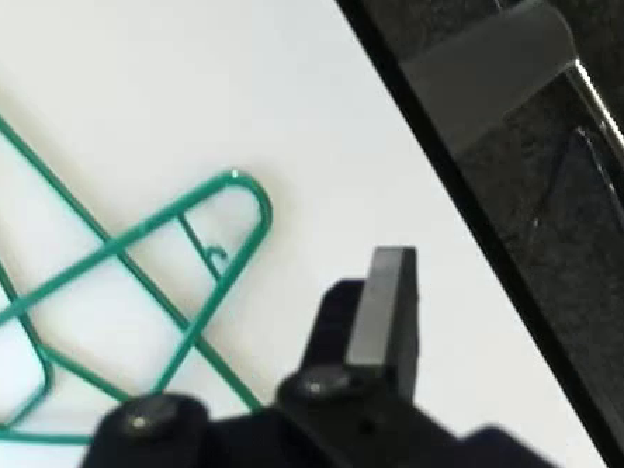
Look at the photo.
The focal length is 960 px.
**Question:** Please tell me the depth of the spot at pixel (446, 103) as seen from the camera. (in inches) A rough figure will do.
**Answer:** 30 in.

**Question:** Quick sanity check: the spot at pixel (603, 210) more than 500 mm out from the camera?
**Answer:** Yes.

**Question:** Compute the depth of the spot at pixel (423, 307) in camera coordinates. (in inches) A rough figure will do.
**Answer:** 22 in.

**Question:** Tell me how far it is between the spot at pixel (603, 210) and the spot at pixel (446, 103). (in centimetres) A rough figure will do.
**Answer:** 57 cm.

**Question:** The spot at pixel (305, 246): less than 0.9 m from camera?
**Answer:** Yes.

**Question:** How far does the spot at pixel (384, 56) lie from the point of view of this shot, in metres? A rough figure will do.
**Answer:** 0.53 m.

